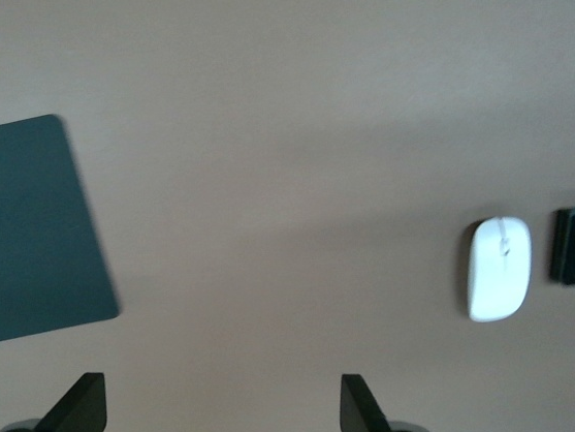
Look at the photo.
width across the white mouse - 6.2cm
